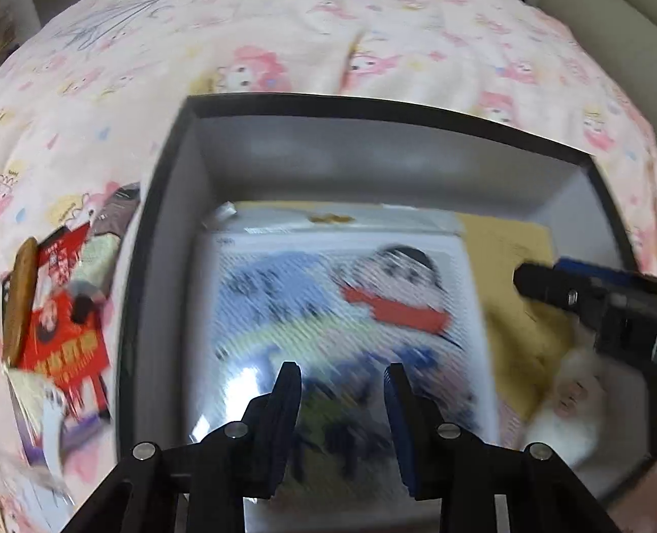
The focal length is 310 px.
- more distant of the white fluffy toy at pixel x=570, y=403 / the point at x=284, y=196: the point at x=284, y=196
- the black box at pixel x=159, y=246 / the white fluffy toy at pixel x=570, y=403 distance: 263 millimetres
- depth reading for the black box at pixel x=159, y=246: 131 millimetres
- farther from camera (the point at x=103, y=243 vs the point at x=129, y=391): the point at x=103, y=243
